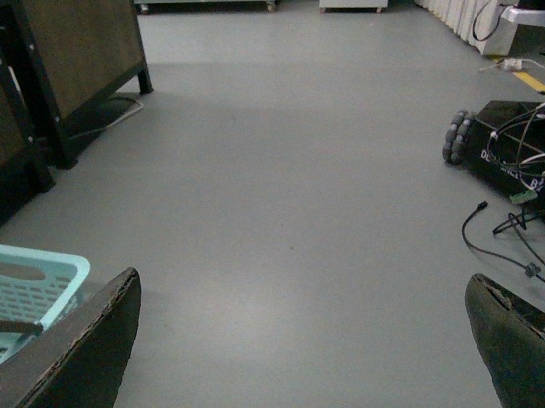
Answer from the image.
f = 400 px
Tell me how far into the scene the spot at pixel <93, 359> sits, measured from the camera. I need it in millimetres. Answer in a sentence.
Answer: The camera sees the spot at pixel <93, 359> at a depth of 77 mm.
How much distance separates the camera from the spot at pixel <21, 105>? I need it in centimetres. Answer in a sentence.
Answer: Along the camera's viewing axis, the spot at pixel <21, 105> is 100.2 cm out.
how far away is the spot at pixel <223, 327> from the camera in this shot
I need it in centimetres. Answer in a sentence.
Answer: The distance between the lens and the spot at pixel <223, 327> is 72.8 cm.
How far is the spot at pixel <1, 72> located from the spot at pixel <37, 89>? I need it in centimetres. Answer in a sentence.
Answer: In the real scene, the spot at pixel <1, 72> and the spot at pixel <37, 89> are separated by 12.1 cm, point to point.
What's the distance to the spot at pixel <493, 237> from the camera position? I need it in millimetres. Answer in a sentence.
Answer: The distance from the camera to the spot at pixel <493, 237> is 912 mm.
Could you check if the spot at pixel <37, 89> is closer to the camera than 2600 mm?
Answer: Yes.
